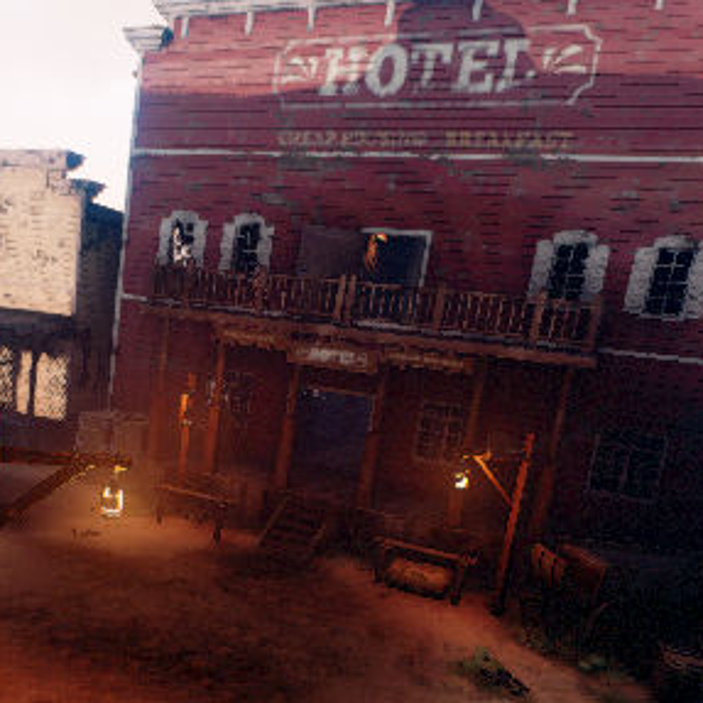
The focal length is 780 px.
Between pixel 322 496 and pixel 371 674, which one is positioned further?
pixel 322 496

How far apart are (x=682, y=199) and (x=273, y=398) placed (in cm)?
1013

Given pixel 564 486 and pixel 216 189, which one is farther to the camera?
pixel 216 189

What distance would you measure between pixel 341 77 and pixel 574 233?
687cm

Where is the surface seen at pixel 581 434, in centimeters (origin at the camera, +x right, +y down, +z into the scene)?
(505, 205, 1900)

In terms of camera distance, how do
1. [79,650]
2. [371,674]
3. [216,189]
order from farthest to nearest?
1. [216,189]
2. [371,674]
3. [79,650]

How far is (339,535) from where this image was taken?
17714 mm

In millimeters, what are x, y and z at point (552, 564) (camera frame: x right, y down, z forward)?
(3236, 3597, 13369)

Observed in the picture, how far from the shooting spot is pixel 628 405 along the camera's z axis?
18.7 meters

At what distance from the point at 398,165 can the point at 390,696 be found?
13.7 meters

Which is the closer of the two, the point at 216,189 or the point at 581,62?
the point at 581,62

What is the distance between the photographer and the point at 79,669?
9.26m

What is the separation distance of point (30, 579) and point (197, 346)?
1071 cm

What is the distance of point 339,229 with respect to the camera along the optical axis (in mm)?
20320

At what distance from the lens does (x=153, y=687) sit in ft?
30.1

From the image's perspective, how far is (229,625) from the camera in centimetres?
1170

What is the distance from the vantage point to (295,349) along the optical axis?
17.7 metres

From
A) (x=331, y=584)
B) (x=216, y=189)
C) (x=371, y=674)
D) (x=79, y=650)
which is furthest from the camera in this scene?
(x=216, y=189)

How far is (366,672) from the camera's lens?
35.7ft

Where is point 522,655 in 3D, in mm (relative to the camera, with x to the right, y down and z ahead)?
(2711, 4933, 12678)

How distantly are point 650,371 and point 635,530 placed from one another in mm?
3524

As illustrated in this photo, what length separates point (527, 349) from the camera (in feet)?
53.1

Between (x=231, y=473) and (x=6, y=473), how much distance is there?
6.19 m
